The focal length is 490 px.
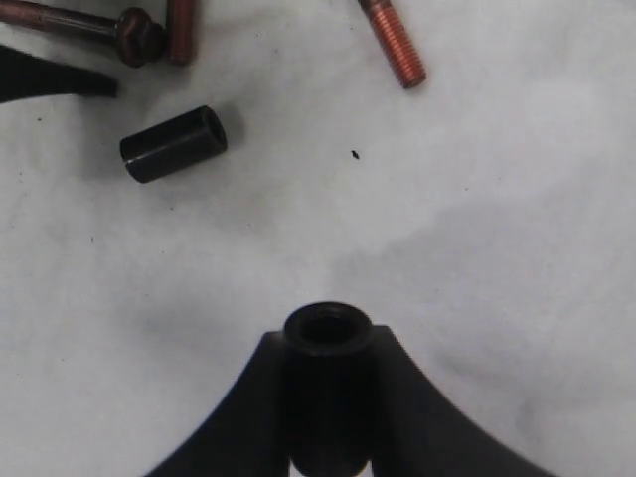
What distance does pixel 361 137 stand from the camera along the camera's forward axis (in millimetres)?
170

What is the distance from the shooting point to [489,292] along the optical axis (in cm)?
16.6

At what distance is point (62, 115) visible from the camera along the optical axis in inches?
7.38

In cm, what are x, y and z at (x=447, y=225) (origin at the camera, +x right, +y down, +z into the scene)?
(4.3, 0.3, 16.7)

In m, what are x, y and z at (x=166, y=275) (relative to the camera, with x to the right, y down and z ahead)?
(-0.059, 0.022, 0.184)

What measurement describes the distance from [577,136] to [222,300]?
5.29 inches

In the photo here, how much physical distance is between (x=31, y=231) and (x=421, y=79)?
6.23 inches

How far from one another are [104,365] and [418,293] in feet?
0.40

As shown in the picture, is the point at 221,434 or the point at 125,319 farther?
the point at 125,319

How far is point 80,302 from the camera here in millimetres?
190

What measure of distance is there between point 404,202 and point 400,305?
36 millimetres

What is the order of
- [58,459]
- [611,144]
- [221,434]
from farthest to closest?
[58,459] → [611,144] → [221,434]

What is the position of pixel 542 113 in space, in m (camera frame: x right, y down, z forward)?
(0.071, -0.034, 0.160)

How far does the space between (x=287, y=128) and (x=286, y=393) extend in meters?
0.10

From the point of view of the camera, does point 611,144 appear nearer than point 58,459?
Yes

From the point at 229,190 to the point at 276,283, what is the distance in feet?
0.13

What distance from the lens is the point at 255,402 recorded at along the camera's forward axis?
85mm

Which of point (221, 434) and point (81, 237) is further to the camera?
point (81, 237)

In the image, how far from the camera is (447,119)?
165mm

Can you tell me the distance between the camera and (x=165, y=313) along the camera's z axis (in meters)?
0.18

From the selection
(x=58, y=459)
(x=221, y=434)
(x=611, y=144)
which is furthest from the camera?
(x=58, y=459)

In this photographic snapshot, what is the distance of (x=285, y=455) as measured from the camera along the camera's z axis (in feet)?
0.31

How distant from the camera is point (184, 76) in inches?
7.07
